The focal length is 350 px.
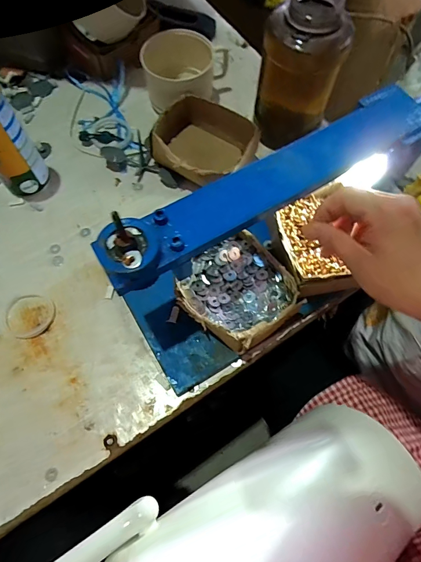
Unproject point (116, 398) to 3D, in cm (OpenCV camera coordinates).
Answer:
(-10.9, 13.6, 40.8)

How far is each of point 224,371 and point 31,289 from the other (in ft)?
0.890

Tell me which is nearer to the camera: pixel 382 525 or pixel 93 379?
pixel 382 525

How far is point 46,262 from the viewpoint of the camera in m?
0.477

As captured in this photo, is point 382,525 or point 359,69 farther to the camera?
point 359,69

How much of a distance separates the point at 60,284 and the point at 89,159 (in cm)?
20.9

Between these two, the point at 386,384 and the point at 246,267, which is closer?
the point at 246,267

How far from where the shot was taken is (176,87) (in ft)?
1.697

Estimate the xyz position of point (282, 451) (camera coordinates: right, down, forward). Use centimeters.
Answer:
(7.1, 16.9, 34.9)

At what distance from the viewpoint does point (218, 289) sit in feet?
1.402

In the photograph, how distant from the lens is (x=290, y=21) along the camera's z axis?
41.2 cm

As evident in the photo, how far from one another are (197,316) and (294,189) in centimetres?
16.9

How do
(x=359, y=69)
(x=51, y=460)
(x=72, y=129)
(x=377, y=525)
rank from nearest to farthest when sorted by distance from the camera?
1. (x=377, y=525)
2. (x=51, y=460)
3. (x=72, y=129)
4. (x=359, y=69)

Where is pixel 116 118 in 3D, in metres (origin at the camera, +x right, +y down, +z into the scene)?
(-0.152, -0.263, 0.571)

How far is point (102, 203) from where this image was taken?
51.2cm

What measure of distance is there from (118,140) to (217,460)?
88.6 centimetres

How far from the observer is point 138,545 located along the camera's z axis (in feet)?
0.923

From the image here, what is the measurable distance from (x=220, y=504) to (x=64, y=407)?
0.207 meters

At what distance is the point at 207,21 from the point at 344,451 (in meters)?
0.711

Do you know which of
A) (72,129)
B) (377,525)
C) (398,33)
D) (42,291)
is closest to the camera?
(377,525)

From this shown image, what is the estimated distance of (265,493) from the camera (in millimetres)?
303

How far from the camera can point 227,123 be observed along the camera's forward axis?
20.87 inches

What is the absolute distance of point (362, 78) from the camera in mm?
1076
